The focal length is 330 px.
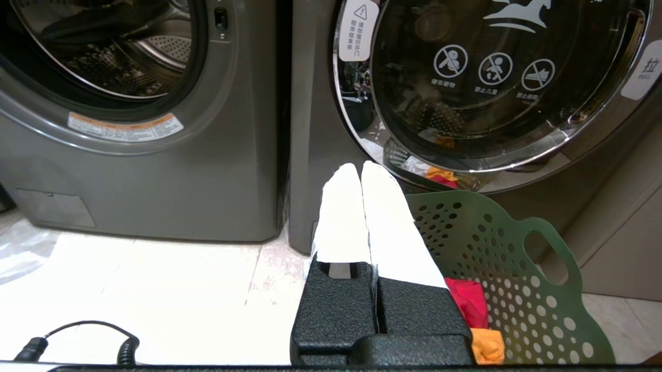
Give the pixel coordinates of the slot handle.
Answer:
(545,259)

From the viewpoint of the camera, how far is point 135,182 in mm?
755

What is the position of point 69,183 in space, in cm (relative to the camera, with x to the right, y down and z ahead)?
(-60.6, -0.8, 76.2)

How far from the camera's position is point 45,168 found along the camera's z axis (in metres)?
0.738

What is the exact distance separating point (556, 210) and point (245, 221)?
0.736 m

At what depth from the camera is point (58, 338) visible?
67.7cm

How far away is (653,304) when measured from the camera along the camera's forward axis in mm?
879

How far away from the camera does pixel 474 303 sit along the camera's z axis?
0.678 m

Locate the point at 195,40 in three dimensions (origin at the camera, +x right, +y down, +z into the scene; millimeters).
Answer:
(-242, -263, 592)

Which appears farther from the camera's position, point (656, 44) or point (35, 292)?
point (35, 292)

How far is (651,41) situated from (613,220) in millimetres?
409

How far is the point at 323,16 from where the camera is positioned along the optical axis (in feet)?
1.683

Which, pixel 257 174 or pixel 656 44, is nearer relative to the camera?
pixel 656 44

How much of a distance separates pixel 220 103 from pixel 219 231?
0.364m

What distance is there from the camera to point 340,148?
0.663m

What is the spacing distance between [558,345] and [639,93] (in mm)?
444

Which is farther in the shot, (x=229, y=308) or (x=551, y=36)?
(x=229, y=308)

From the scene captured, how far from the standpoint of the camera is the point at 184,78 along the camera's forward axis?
2.092 feet
